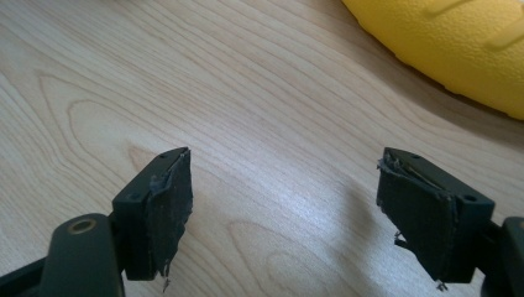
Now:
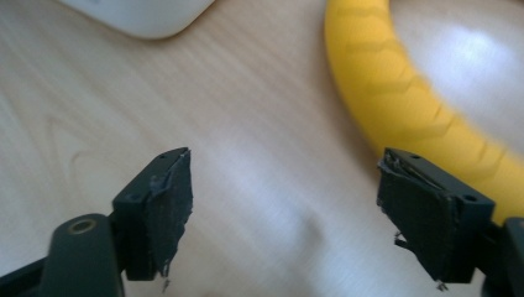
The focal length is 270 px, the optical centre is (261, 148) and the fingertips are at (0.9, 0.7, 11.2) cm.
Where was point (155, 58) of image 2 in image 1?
[142, 4]
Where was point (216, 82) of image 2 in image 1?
[211, 18]
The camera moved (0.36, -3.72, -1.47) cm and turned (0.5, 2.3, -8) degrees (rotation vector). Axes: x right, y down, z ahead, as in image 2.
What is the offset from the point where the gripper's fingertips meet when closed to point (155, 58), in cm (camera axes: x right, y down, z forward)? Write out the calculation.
In image 1: (142, 4)
Lens distortion: small
With the camera's turn undone = (142, 4) rotated by (-0.5, -2.3, 8) degrees = (151, -12)
Disparity in y = -12 − 58 = -70 px
Pixels from centre = -12 − 148 = -160 px
Depth = (focal length × move down − pixels from centre × move ahead) / disparity = (270 × (-3.72) − (-160) × (-1.47)) / (-70) = (-1004.4 − 235.2) / (-70) = -1239.6 / (-70) = 17.7 cm
Right of the camera = (x − centre x) × depth / focal length = (155 − 261) × 17.7 / 270 = -6.9 cm
Down from the camera = (y − centre y) × depth / focal length = (58 − 148) × 17.7 / 270 = -5.9 cm
Offset = (right, down, depth) − fingertips = (-6.9, -5.9, 17.7) − (0.9, 0.7, 11.2) = (-7.8, -6.6, 6.5) cm
If I closed now, would that point be between the fingertips? no
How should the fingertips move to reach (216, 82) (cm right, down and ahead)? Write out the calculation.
In image 1: (211, 18)
Lens distortion: small
With the camera's turn undone = (211, 18) rotated by (-0.5, -2.3, 8) degrees = (219, 14)
Disparity in y = 14 − 82 = -68 px
Pixels from centre = 14 − 148 = -134 px
Depth = (focal length × move down − pixels from centre × move ahead) / disparity = (270 × (-3.72) − (-134) × (-1.47)) / (-68) = (-1004.4 − 196.98) / (-68) = -1201.38 / (-68) = 17.7 cm
Right of the camera = (x − centre x) × depth / focal length = (216 − 261) × 17.7 / 270 = -3.0 cm
Down from the camera = (y − centre y) × depth / focal length = (82 − 148) × 17.7 / 270 = -4.3 cm
Offset = (right, down, depth) − fingertips = (-3.0, -4.3, 17.7) − (0.9, 0.7, 11.2) = (-3.9, -5.0, 6.5) cm
If I closed now, would that point be between the fingertips? no
